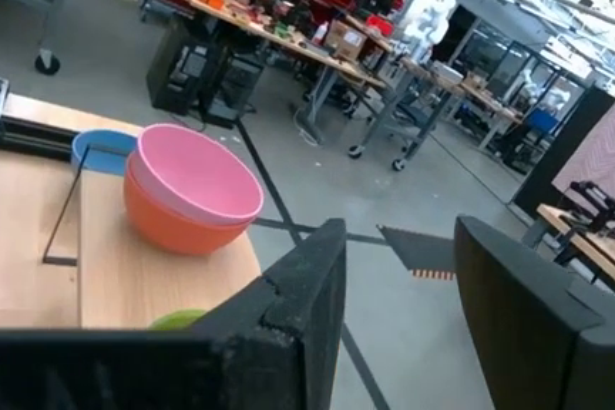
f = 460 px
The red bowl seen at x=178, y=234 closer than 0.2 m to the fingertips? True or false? false
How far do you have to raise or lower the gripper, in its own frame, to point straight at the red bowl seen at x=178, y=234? down 0.179 m
